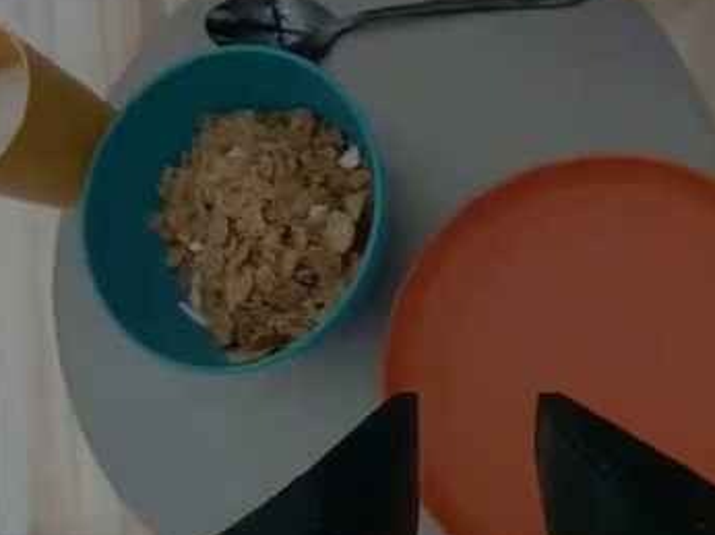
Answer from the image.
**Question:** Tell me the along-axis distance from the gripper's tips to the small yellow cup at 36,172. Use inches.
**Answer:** 8.8 in in the pointing direction.

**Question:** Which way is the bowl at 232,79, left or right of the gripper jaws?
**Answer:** Left.

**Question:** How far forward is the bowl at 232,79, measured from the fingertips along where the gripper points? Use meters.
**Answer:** Roughly 0.245 m.

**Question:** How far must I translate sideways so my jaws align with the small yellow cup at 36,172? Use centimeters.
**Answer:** Just about 19.8 cm left.

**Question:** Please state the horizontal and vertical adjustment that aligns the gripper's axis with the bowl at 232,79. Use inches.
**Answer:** Go 4.2 in left and 2.0 in up.

